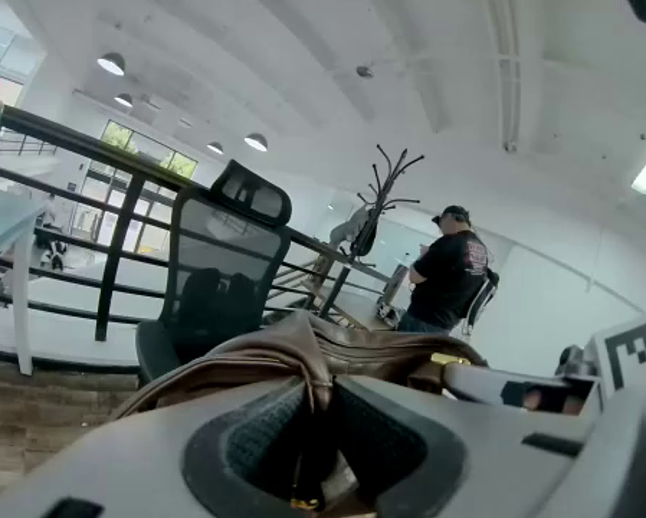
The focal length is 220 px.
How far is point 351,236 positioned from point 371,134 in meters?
3.521

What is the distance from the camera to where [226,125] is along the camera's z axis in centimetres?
432.1

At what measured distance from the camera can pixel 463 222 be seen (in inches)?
50.42

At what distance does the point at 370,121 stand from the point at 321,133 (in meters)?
1.093

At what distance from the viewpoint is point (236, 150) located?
4897mm

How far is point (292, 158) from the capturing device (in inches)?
184.49

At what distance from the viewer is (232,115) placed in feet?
13.283

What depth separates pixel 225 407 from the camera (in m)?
0.063

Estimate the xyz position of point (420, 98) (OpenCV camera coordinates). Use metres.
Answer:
(1.408, -2.299, 2.578)

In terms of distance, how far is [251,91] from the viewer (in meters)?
3.445

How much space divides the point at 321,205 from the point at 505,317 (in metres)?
4.041

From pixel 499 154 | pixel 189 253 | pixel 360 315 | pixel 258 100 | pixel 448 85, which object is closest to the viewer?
pixel 189 253

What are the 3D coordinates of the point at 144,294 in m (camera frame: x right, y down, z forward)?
(-0.873, 0.169, 0.871)

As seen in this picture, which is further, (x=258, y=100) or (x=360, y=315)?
(x=258, y=100)

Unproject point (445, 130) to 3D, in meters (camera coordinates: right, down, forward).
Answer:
(2.003, -2.112, 3.020)

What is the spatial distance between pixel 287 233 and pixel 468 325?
4.087 ft

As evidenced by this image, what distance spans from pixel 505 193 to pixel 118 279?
416.5 centimetres

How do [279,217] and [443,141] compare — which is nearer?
[279,217]

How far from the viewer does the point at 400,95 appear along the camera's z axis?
274.4 centimetres

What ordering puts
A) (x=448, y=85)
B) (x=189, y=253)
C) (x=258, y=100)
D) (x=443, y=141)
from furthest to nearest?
(x=258, y=100) > (x=443, y=141) > (x=448, y=85) > (x=189, y=253)

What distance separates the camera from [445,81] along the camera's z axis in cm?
211.6

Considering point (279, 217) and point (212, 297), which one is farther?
point (279, 217)

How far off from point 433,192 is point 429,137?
3.069 feet
